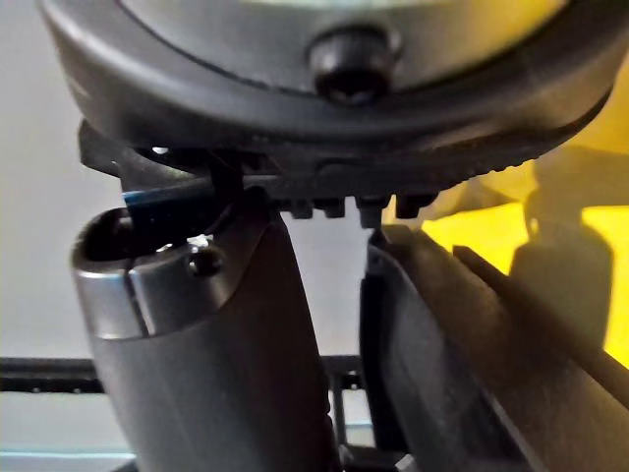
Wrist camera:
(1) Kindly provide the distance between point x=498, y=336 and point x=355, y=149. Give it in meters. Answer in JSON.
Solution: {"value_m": 0.060}
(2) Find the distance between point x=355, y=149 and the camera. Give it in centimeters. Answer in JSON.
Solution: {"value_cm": 6.1}
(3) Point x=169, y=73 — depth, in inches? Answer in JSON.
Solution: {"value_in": 1.9}
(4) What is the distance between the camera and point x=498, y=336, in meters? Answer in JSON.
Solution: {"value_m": 0.076}
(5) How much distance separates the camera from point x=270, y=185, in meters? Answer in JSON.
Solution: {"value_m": 0.084}
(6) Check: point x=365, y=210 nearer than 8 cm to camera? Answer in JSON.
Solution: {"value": false}
